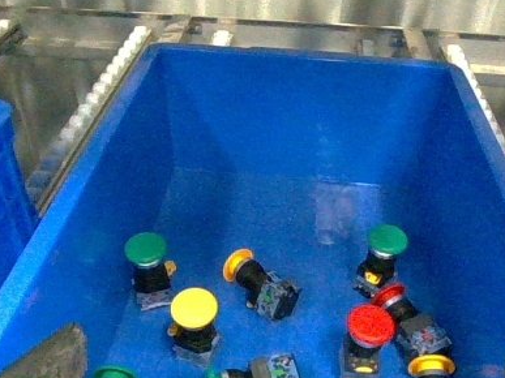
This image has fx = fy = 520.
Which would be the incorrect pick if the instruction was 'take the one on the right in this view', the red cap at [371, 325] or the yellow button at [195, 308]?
the yellow button

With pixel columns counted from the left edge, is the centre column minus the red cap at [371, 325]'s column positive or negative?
negative

